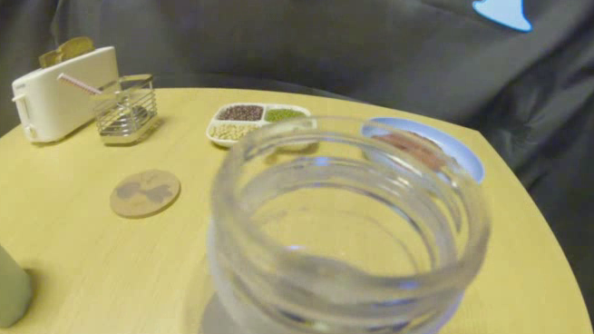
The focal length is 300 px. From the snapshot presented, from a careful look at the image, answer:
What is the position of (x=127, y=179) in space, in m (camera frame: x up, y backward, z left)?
(-0.006, -0.327, 0.208)

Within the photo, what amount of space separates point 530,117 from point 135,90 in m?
0.893

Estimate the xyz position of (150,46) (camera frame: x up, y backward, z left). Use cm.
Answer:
(43.0, -72.8, 40.7)

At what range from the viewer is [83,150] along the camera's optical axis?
403 millimetres

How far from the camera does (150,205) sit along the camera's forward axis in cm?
28.6

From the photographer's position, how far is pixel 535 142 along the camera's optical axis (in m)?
0.631

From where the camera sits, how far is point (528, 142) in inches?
25.19

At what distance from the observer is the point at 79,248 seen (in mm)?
234

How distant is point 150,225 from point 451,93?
0.718 meters

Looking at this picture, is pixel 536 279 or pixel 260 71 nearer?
pixel 536 279

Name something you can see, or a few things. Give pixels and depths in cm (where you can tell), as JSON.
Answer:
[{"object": "round brown coaster", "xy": [146, 193], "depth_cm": 30.2}, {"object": "white toaster", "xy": [64, 93]}, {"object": "pale wooden table", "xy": [119, 297], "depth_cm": 19.3}]

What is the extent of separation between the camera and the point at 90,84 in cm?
46.7

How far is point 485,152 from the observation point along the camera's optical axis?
499mm

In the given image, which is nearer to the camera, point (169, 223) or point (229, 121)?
point (169, 223)

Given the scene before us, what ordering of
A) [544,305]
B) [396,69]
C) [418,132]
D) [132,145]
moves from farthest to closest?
1. [396,69]
2. [418,132]
3. [132,145]
4. [544,305]

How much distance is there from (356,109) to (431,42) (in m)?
0.306

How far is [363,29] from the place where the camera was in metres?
0.630

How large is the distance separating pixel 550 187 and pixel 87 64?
1.180 metres
